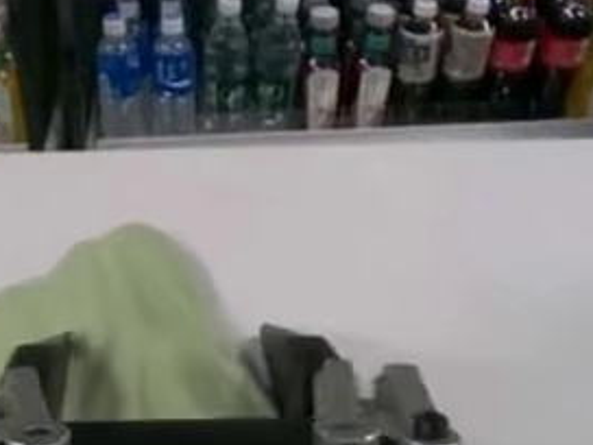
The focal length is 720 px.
the surface at (408, 175) z-depth (cm): 34.5
the surface at (42, 121) z-depth (cm): 97.7
depth order the surface at (482, 337) vs the surface at (513, 1) - farther: surface at (513, 1)
proximity winner the surface at (572, 101) vs the surface at (382, 256): surface at (382, 256)
measured depth of the surface at (583, 59) (cm): 114.1
the surface at (408, 175) to the surface at (583, 59) dist (cm): 89.8
